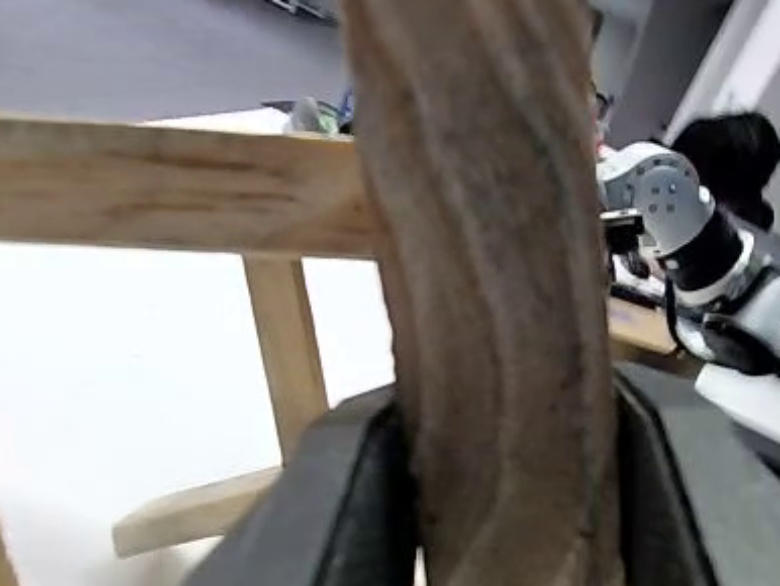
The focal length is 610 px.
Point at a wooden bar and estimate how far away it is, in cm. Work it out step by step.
Position in the image: (465, 15)
Opposite edges: (396, 365), (607, 345)
Size in pixels = sqrt((607 - 396)^2 + (365 - 345)^2) = 212 px
Real size ≈ 2.6 cm
Distance from the camera = focal length * real size / size in pixels = 610 * 2.6 / 212 = 7.5 cm
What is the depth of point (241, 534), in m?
0.060
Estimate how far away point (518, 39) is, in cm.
7.1
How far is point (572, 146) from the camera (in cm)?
7.2
